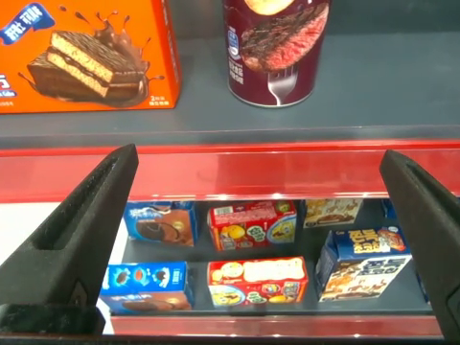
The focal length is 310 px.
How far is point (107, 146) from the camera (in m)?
0.221
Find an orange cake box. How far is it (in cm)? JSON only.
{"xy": [47, 56], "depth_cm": 20.0}
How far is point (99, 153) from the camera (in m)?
0.215
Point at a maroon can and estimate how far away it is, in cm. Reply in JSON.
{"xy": [275, 28], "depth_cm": 18.5}
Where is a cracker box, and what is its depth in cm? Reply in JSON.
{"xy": [251, 282], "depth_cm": 47.0}
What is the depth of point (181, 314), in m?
0.508
